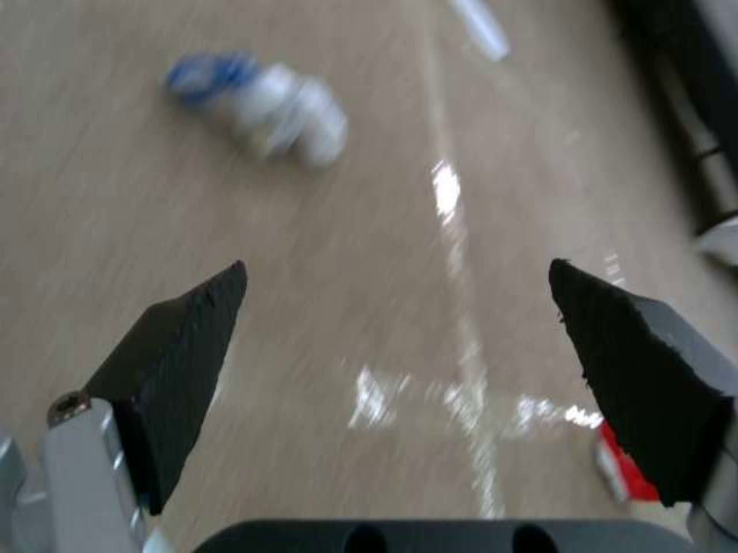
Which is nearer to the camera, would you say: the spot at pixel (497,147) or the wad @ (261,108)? The wad @ (261,108) is closest.
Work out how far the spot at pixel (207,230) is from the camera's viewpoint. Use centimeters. It's roughly 34.8 centimeters from the lens.
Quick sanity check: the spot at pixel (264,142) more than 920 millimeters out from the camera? no
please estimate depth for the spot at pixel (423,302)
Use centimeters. I'd estimate 49.2 centimeters.
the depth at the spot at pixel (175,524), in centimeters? I'd estimate 26.3 centimeters.
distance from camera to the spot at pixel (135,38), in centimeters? I'd estimate 36.8 centimeters.
